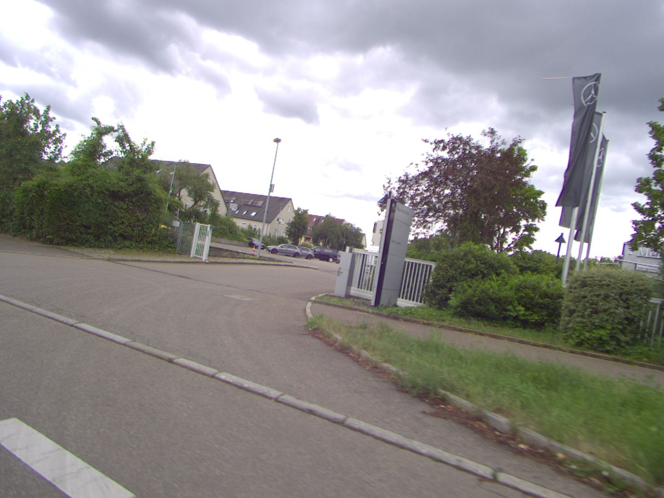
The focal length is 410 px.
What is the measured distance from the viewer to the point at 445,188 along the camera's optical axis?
595 inches

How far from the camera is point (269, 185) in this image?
2696cm

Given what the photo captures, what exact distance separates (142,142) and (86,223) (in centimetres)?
535

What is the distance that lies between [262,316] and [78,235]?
1594 cm

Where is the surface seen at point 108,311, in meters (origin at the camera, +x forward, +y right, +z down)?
(7.44, -4.11, 1.11)

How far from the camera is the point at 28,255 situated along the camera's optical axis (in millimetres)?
15749

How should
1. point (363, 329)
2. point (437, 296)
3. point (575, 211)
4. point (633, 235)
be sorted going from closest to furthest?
1. point (363, 329)
2. point (437, 296)
3. point (575, 211)
4. point (633, 235)

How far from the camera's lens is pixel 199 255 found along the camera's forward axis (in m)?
22.1

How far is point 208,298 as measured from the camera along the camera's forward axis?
10.5 metres

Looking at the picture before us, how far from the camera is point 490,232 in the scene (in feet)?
44.8

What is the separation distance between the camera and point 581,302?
9.20m

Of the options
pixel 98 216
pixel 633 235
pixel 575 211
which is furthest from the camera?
pixel 98 216

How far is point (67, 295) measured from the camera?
27.9 ft

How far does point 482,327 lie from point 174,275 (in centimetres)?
1135

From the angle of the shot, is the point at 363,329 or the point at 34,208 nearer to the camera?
the point at 363,329

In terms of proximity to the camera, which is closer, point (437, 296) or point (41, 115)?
point (437, 296)

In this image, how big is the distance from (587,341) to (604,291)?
1.10m

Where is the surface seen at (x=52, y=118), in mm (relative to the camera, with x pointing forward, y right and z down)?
(21804, -14913, -6727)

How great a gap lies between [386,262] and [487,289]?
2794 mm

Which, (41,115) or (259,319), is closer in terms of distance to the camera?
(259,319)

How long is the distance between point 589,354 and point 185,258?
18544 millimetres

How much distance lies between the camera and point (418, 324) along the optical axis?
34.2 feet

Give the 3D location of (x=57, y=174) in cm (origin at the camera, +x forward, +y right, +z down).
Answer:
(2167, -1462, -382)
